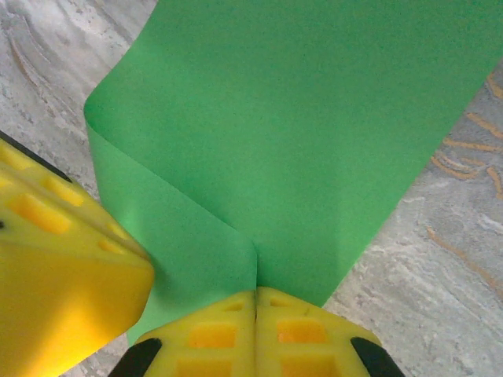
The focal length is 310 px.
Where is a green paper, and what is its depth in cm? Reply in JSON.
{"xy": [285, 119], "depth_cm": 9.2}
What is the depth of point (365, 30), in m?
0.085
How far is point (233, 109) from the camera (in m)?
0.097
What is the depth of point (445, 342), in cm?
8.2
